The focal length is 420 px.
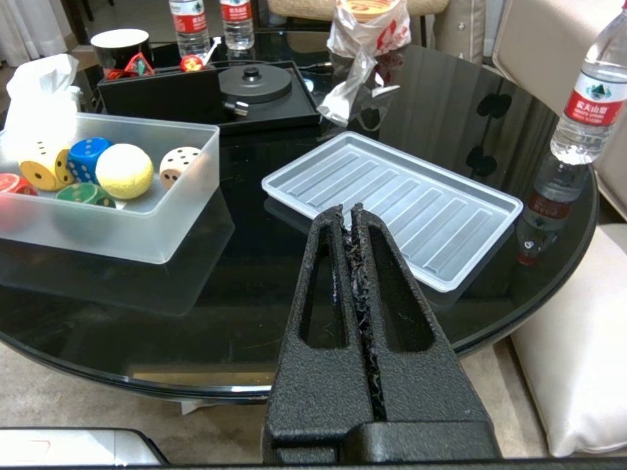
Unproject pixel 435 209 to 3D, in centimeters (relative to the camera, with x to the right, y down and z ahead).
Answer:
(14.3, -3.0, 50.2)

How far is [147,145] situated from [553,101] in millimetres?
1101

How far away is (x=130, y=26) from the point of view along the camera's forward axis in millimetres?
2275

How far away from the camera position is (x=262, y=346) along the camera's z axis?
372mm

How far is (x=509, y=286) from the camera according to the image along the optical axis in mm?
427

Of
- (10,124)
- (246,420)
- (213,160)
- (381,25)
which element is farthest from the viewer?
(381,25)

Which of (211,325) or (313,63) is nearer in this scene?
(211,325)

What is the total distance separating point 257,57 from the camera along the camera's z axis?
888 millimetres

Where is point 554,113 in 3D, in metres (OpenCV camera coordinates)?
(0.388, -0.195, 0.691)

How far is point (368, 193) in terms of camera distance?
0.522 metres

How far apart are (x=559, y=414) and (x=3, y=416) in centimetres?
92.7

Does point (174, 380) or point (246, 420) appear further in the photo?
point (246, 420)

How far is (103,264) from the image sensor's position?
43.8 cm

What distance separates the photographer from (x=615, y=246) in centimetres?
85.7

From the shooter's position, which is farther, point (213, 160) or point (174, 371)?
point (213, 160)

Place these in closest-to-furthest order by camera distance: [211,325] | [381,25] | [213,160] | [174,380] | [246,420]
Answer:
[174,380], [211,325], [213,160], [246,420], [381,25]

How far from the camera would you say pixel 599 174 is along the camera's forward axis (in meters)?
1.020

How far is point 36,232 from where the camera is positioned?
441 mm

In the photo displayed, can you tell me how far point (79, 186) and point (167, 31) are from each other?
2108mm

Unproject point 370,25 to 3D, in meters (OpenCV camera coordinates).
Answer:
(0.109, -0.397, 0.810)

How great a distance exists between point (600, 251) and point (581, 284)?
0.361 ft

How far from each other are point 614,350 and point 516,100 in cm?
43.9

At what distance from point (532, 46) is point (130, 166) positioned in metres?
1.247
